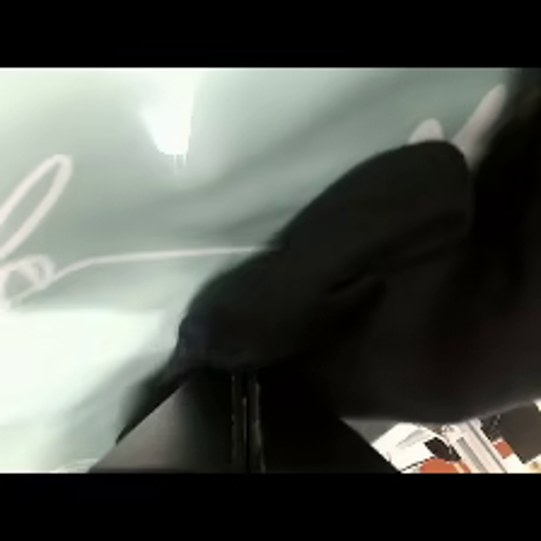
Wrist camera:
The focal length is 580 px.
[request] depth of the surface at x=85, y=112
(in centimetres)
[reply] The surface at x=85, y=112 lies at roughly 9 centimetres from the camera.
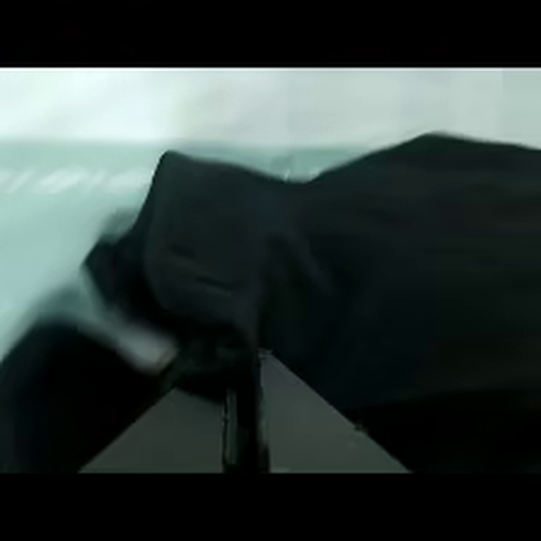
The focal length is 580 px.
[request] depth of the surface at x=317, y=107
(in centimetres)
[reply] The surface at x=317, y=107 lies at roughly 33 centimetres from the camera.
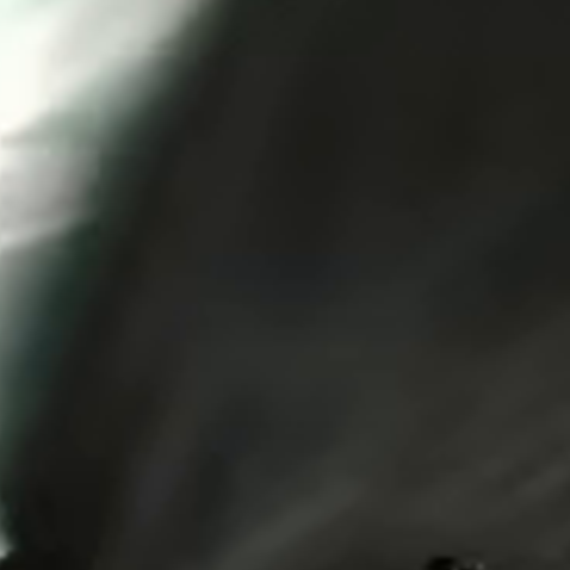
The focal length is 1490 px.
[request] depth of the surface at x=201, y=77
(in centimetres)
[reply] The surface at x=201, y=77 lies at roughly 14 centimetres from the camera.
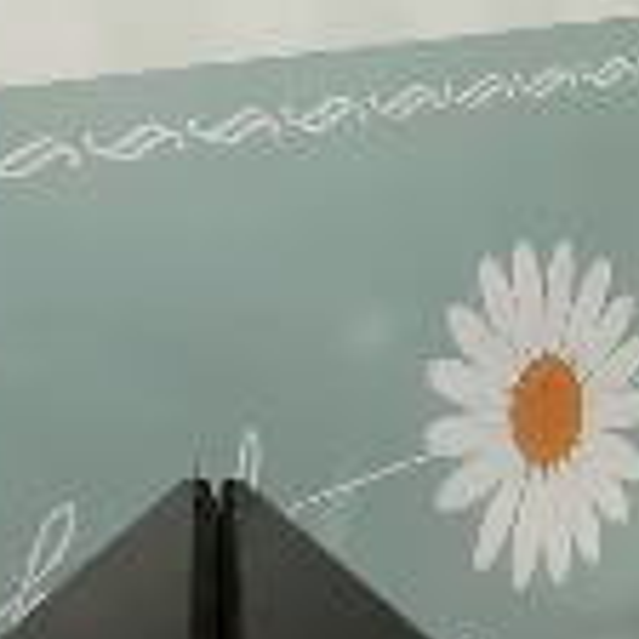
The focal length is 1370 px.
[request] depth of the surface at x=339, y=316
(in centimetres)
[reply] The surface at x=339, y=316 lies at roughly 41 centimetres from the camera.
